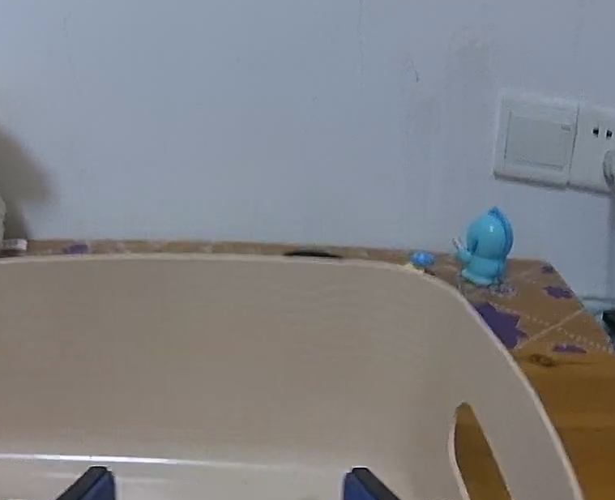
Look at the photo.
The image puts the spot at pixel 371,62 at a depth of 56.1cm.
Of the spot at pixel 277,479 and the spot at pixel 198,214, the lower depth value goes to the spot at pixel 277,479.
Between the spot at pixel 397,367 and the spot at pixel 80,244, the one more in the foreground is the spot at pixel 397,367.
